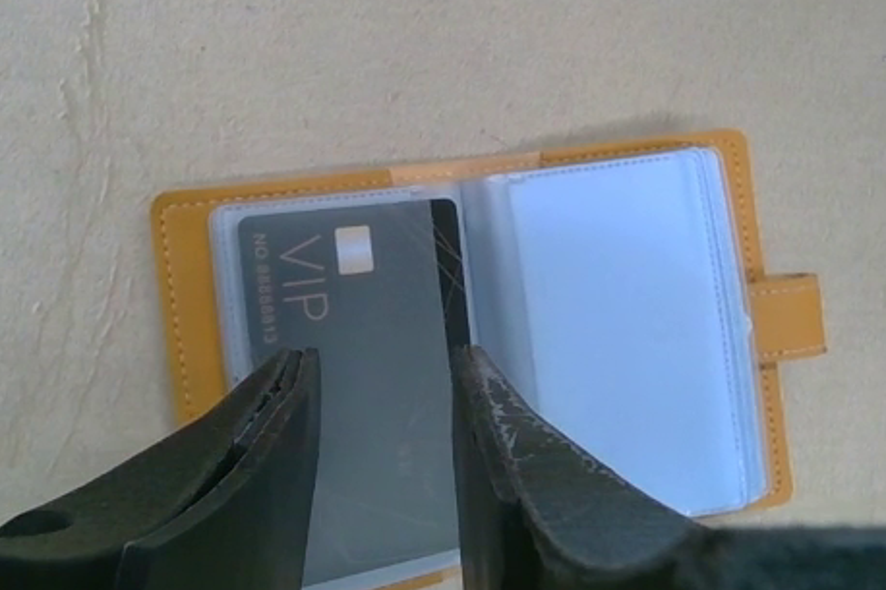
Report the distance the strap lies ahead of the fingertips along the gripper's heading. About 5.1 cm
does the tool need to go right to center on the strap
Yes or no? Yes
